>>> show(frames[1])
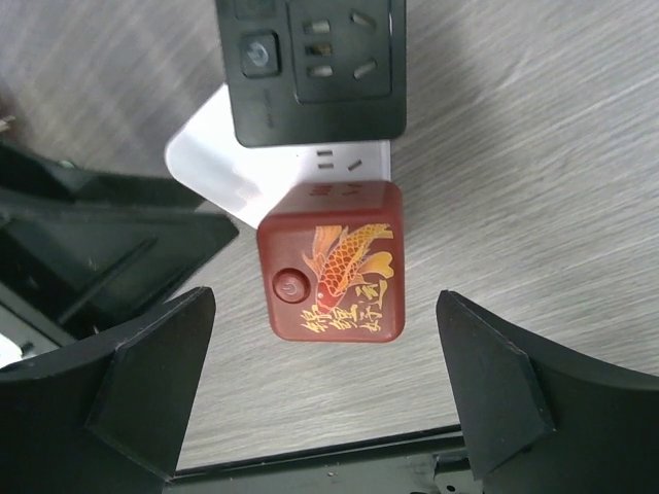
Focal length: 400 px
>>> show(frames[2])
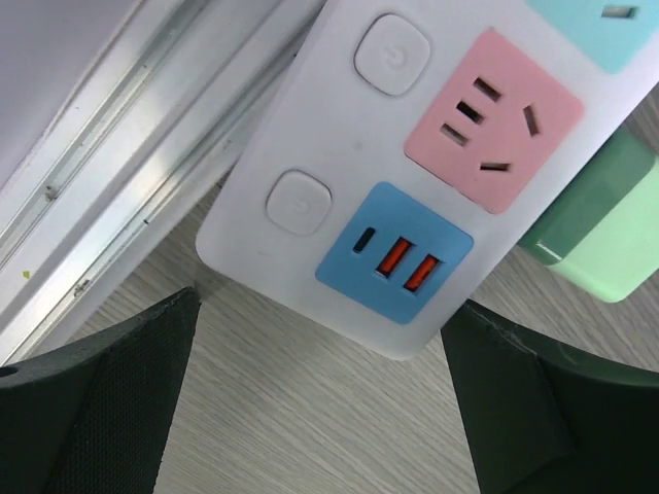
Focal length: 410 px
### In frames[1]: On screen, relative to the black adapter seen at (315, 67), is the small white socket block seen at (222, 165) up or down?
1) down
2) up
1

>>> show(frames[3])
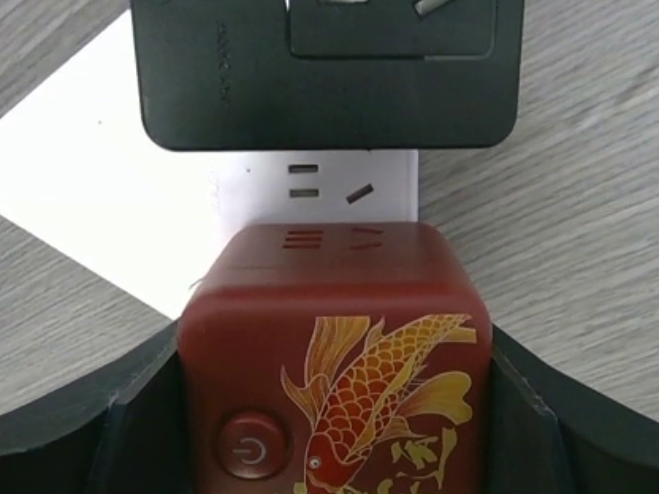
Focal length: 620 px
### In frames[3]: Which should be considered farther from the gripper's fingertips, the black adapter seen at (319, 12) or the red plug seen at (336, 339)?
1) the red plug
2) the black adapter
2

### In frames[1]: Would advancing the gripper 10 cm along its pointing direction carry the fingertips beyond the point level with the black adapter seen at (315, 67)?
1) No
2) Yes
2

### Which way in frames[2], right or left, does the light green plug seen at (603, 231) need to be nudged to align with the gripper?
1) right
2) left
2

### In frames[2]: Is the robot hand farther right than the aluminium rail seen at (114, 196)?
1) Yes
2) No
1

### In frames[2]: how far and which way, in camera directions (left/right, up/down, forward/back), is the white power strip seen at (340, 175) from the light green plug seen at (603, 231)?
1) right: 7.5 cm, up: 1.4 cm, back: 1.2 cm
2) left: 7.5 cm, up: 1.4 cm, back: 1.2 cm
2

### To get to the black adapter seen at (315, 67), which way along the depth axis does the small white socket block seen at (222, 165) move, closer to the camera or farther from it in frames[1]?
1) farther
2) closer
2

